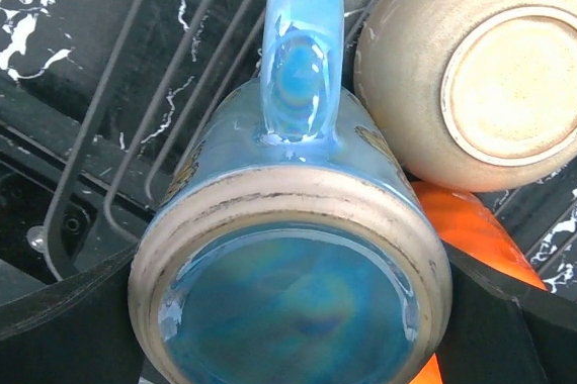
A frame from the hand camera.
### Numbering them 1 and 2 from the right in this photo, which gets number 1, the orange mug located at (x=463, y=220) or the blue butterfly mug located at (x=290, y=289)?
the orange mug

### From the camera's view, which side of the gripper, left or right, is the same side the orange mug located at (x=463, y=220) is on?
right

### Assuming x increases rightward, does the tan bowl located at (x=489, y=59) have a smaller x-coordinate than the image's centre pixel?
no

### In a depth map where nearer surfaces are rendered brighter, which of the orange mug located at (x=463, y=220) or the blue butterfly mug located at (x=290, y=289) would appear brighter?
the blue butterfly mug

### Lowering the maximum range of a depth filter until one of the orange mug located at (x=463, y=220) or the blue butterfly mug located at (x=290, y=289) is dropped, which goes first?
the orange mug

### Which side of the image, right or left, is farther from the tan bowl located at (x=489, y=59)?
left

